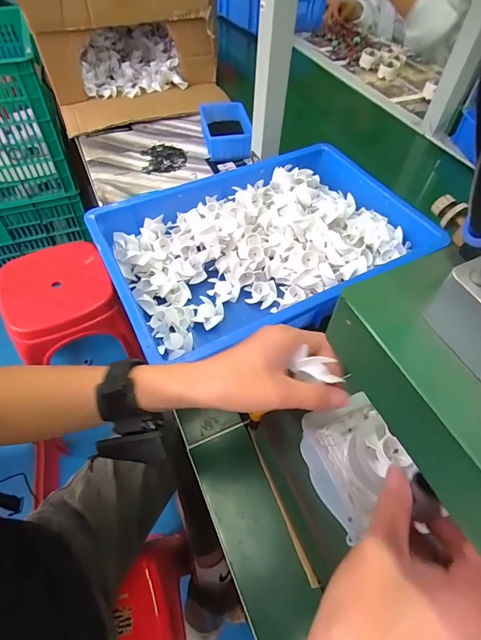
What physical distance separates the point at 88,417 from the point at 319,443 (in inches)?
8.35

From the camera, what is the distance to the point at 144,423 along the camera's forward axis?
0.321 metres

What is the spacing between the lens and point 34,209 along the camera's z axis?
46.71 inches

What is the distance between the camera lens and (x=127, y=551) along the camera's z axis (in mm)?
526

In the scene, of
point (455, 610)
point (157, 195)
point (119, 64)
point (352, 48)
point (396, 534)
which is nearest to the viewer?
point (455, 610)

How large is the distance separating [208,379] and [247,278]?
246 mm

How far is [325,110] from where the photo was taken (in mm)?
1496

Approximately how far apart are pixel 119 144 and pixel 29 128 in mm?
489

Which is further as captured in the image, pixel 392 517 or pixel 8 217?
pixel 8 217

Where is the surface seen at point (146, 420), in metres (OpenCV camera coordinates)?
(-0.082, 0.087, 0.321)

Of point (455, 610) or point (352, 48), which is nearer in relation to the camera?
point (455, 610)

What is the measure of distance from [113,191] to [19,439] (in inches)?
18.57

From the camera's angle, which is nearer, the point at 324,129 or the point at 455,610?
the point at 455,610

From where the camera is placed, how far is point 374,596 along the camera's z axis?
194 mm

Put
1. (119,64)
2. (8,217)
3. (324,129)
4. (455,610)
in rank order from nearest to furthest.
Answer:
(455,610) → (119,64) → (8,217) → (324,129)

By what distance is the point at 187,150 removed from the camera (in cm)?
74.7

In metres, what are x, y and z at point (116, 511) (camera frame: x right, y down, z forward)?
(-0.173, 0.266, 0.519)

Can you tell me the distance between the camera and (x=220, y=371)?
294mm

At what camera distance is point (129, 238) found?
52.0 cm

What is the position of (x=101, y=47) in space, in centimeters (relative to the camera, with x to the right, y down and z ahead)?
(-33.0, -64.7, 83.0)

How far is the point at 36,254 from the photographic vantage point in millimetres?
966

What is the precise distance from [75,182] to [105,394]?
1088 mm

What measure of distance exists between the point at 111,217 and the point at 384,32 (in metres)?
1.432
